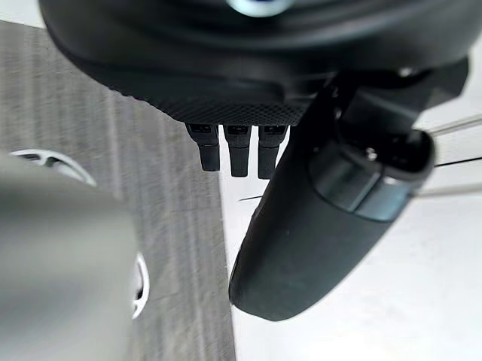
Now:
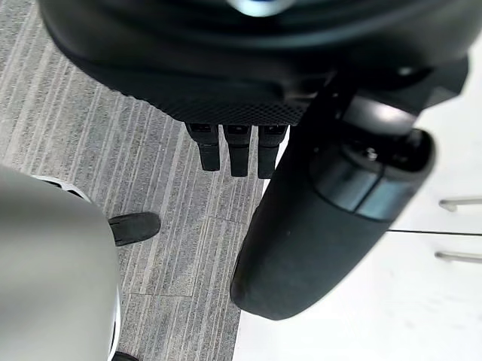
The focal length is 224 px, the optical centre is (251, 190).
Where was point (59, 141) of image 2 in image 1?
out of view
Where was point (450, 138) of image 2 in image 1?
hidden
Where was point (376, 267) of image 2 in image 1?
hidden
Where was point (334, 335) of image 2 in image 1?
hidden
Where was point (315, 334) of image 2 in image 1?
hidden
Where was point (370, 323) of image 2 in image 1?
hidden
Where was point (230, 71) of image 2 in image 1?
on the gripper
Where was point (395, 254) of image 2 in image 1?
hidden
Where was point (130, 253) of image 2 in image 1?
hidden
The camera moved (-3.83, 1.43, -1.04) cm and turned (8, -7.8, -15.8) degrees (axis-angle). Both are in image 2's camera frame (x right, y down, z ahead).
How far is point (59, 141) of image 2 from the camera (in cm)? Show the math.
Match in image 1: out of view, so can't triangulate
Depth ~ 49.7 cm
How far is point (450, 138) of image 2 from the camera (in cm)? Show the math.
Match in image 1: hidden, so can't triangulate
Depth ~ 29.7 cm
